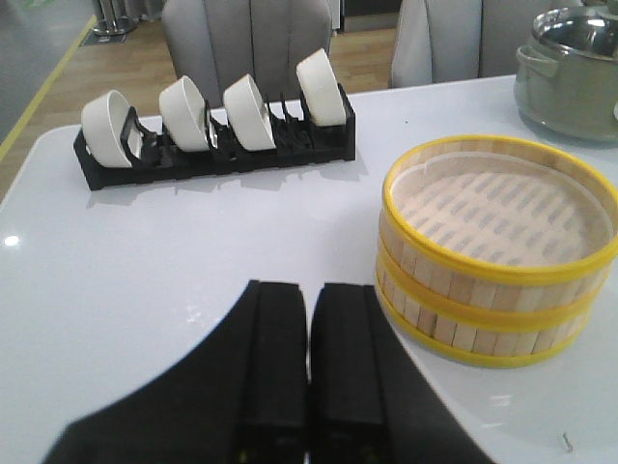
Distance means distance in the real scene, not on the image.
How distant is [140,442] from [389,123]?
801 millimetres

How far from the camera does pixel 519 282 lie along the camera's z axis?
37.7 centimetres

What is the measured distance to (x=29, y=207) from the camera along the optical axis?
2.225ft

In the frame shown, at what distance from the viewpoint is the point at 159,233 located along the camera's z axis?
2.050 feet

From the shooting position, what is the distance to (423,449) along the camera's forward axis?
0.217 feet

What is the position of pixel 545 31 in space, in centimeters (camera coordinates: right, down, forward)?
(36.7, -27.9, 74.5)

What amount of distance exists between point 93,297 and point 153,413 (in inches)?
20.90

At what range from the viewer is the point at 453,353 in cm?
45.2

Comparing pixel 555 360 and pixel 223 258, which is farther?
pixel 223 258

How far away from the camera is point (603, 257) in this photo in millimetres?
382

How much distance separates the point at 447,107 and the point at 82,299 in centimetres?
66.4

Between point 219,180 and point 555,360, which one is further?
point 219,180

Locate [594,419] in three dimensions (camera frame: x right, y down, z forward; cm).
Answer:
(24.4, 17.8, 40.8)

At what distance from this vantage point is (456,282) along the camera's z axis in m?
0.40

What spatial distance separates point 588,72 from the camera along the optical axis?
67.2cm

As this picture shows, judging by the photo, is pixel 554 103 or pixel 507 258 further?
pixel 554 103

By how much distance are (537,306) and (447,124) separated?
1.564ft

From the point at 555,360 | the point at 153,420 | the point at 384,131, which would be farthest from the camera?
the point at 384,131

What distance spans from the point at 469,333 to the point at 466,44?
84.3 cm

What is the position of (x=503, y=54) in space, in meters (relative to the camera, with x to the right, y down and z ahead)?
(0.448, -0.360, 1.103)

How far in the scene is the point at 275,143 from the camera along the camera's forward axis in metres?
0.73

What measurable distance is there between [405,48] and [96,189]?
26.60 inches

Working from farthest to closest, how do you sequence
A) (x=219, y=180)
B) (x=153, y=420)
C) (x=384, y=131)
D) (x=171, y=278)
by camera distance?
(x=384, y=131)
(x=219, y=180)
(x=171, y=278)
(x=153, y=420)
